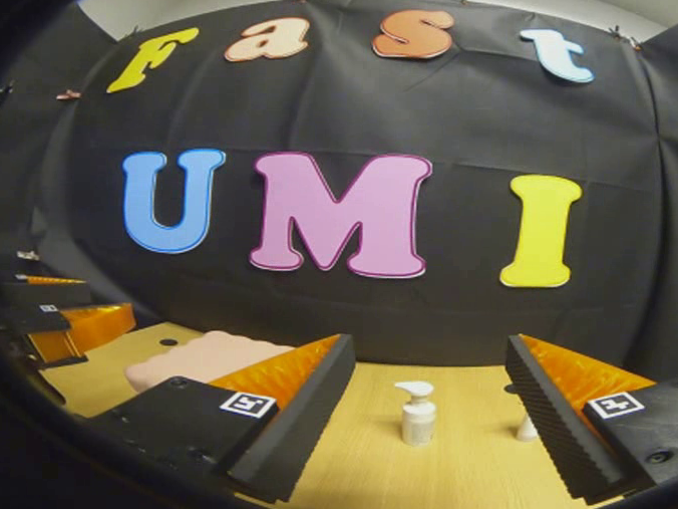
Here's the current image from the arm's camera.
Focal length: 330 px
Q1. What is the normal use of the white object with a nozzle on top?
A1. It is normally used to dispense a liquid, such as soap or lotion, by pressing down on its top.

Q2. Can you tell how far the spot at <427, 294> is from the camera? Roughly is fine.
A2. about 657mm

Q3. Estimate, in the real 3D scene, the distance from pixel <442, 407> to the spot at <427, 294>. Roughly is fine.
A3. about 278mm

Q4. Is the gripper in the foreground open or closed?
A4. The gripper is open, with its two jaws clearly apart.

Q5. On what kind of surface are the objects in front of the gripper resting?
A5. They are resting on a light-coloured surface with a wood-grain appearance.

